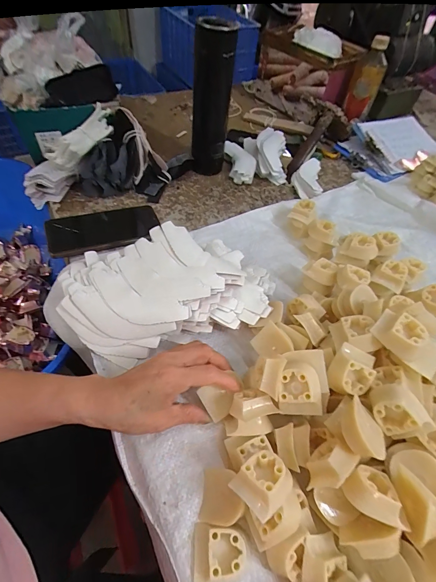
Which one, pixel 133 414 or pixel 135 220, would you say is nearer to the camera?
pixel 133 414

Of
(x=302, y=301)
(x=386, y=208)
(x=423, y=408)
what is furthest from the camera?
(x=386, y=208)

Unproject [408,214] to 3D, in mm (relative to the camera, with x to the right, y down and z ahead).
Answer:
(351, -140, 543)

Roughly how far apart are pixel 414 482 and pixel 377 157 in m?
0.657

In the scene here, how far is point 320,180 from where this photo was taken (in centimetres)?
62.0

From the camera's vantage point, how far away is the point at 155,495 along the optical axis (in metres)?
0.263

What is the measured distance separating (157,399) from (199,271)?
0.149 m

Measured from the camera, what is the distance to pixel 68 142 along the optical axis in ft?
1.528

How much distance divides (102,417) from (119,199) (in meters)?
0.376

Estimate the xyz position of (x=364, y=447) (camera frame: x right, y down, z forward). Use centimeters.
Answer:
(11.7, 12.5, 23.5)

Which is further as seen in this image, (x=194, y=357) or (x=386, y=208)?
(x=386, y=208)

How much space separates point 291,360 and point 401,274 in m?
0.215

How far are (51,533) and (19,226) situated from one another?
63.3 cm

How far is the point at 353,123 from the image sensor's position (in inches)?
28.43

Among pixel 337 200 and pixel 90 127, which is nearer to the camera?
pixel 90 127

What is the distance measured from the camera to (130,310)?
328mm

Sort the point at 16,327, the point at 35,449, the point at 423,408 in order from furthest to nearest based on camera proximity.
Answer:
1. the point at 16,327
2. the point at 35,449
3. the point at 423,408

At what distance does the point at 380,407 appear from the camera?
0.255 metres

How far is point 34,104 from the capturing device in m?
0.469

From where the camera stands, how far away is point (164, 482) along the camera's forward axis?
0.270 meters

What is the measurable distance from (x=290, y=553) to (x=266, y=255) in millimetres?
350

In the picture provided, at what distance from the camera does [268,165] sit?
59.5cm

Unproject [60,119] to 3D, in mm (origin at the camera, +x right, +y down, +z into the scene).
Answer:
(-261, -284, 491)
